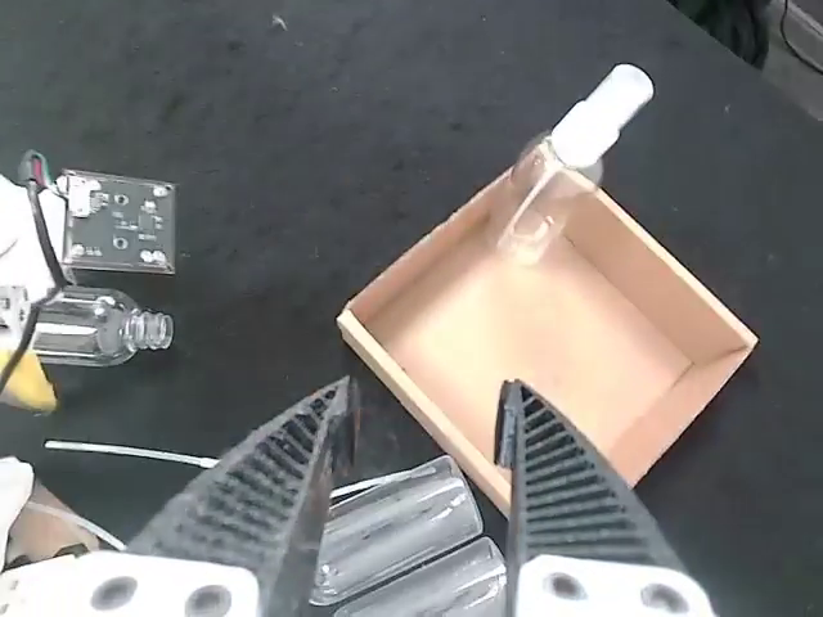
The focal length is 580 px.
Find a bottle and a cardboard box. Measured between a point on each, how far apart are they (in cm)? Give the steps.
Bottle: at (93, 327), depth ≈ 30.4 cm
Cardboard box: at (607, 327), depth ≈ 33.9 cm
Offset across the image ≈ 27.9 cm
Depth offset = 33.9 - 30.4 = 3.5 cm
Distance = √(offset across the image² + depth offset²) = √(27.9² + 3.5²) = 28.1 cm
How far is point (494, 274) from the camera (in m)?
0.344
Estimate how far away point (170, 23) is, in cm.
37.8
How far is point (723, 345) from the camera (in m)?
0.305
